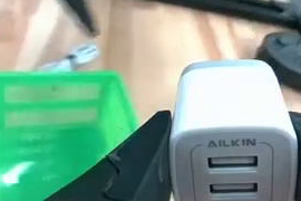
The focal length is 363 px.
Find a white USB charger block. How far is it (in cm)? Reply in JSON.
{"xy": [234, 140], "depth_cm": 8.6}
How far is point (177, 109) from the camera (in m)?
0.10
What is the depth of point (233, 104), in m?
0.09
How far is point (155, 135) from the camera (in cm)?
8.7
